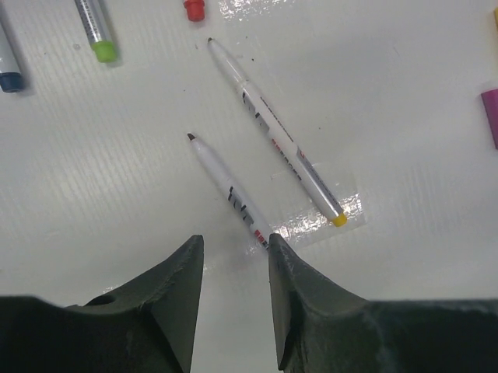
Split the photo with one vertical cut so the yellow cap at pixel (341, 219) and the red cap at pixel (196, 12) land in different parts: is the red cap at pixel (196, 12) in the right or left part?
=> left
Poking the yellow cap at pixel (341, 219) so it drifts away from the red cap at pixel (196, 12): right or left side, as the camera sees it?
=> left
